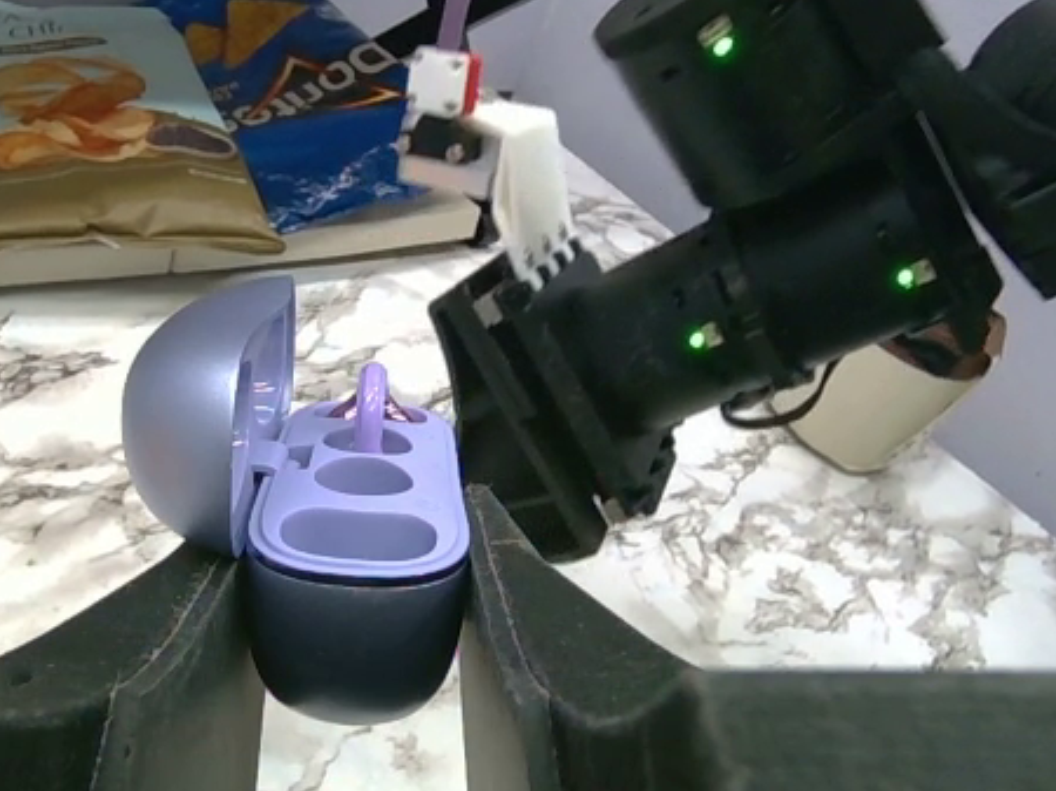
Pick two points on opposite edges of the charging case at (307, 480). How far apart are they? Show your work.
True size: about 5.5 cm
Edge pixels: (190, 303), (440, 681)
Size in pixels = sqrt((440 - 190)^2 + (681 - 303)^2) = 453 px
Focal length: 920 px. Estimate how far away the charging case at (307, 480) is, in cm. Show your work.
Distance from the camera = focal length * true size / size in pixels = 920 * 5.5 / 453 = 11.2 cm
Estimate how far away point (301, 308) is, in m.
0.54
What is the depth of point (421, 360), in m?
0.54
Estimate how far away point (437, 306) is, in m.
0.30
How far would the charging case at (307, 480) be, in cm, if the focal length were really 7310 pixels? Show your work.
Distance from the camera = focal length * true size / size in pixels = 7310 * 5.5 / 453 = 88.8 cm
